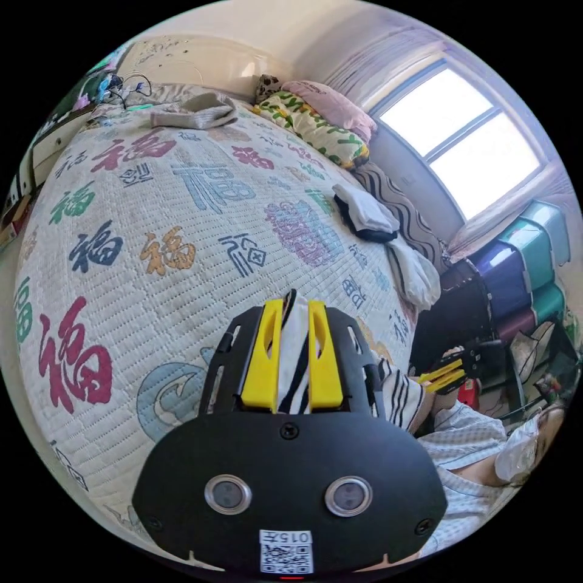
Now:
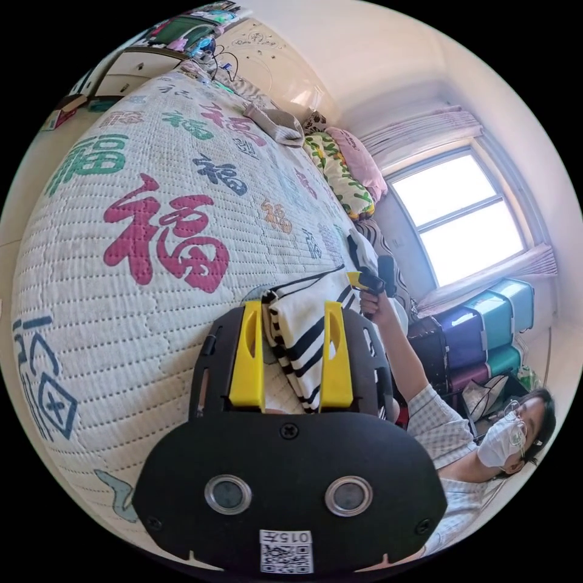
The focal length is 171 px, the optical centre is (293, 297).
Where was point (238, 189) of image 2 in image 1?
[109, 255]
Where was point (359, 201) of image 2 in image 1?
[346, 147]
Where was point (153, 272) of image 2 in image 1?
[73, 403]
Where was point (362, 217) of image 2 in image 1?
[358, 163]
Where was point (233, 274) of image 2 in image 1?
[119, 374]
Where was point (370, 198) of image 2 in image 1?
[358, 139]
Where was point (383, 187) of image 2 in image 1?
[370, 124]
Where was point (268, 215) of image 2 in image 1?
[151, 262]
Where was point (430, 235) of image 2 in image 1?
[440, 164]
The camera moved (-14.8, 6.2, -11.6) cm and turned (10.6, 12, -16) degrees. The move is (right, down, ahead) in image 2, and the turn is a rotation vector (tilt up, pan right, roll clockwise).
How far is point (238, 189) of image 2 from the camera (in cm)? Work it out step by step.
Match in image 1: (109, 255)
Lens distortion: too large to triangulate
Estimated depth ≈ 21.4 cm
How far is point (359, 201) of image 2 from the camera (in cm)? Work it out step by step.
Match in image 1: (346, 147)
Lens distortion: too large to triangulate
Estimated depth ≈ 124.0 cm
